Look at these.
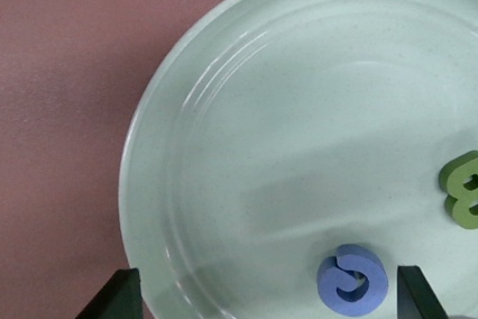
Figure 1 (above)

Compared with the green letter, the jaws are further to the left in the image.
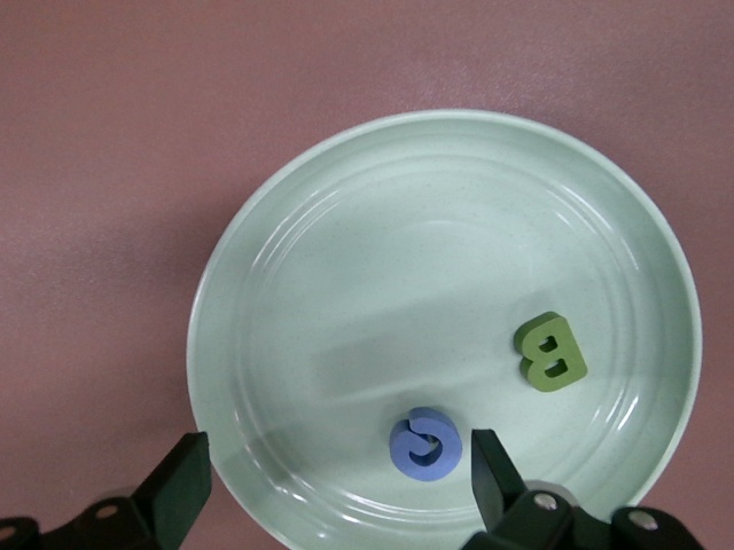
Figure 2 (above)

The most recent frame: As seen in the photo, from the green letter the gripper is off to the left.
